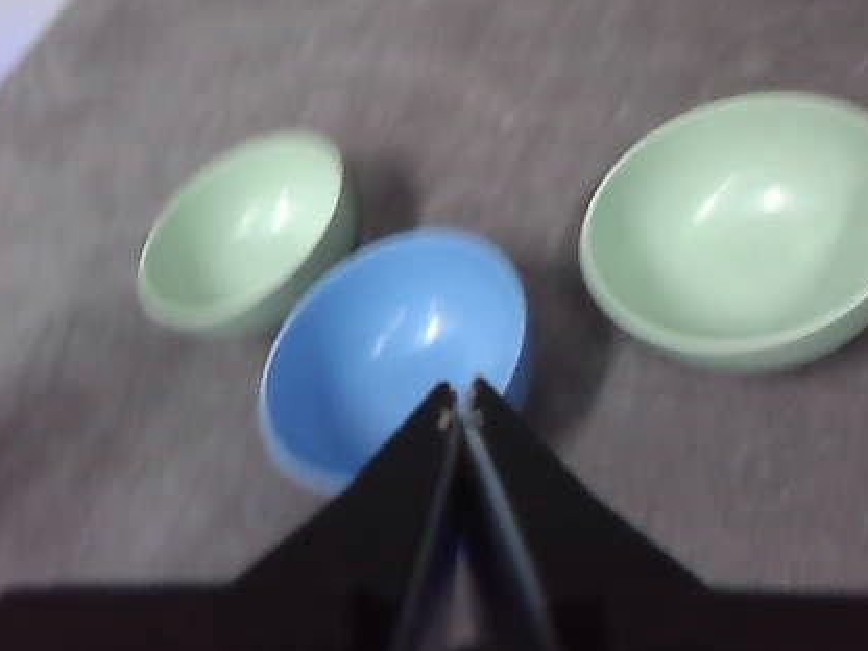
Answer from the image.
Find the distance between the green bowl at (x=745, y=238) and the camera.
0.43 m
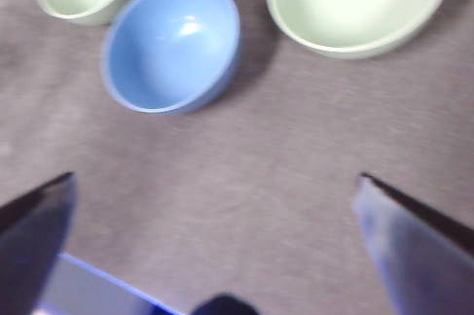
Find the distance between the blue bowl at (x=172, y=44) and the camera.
0.46 m
